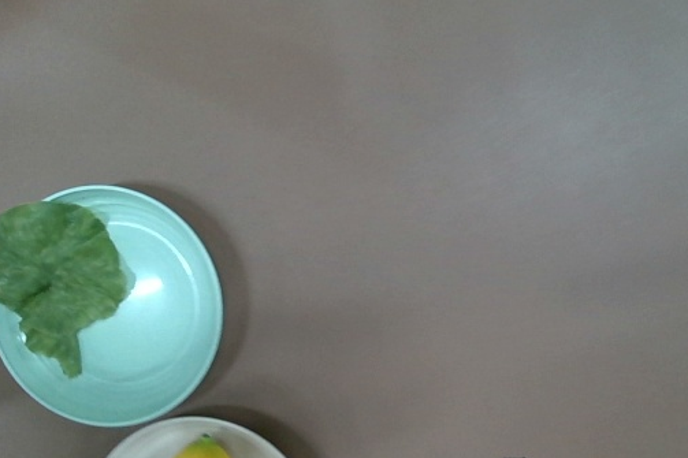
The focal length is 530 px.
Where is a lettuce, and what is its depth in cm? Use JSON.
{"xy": [49, 256], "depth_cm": 42.3}
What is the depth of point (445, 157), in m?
0.412
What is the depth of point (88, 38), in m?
0.426
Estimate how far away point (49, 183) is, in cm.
43.9
